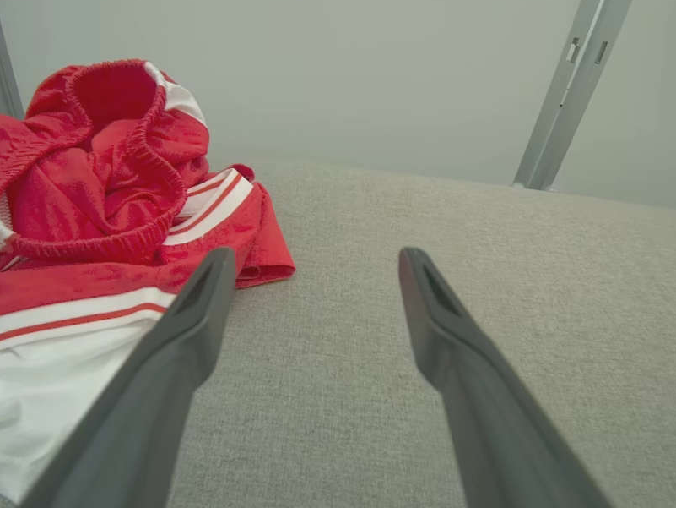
[request] what is distance of the point at column 609, row 420 to the camera
[reply] It's roughly 233 mm from the lens.
[request] Is the point at column 516, row 403 less than 100 mm away from where the picture was taken?
[reply] Yes.
[request] Estimate depth: the point at column 192, row 367.
[reply] 77 mm from the camera.
[request] Range to the point at column 223, row 282?
[reply] Depth: 91 mm.
[request] the depth at the point at column 658, row 199?
[reply] Estimated at 832 mm.
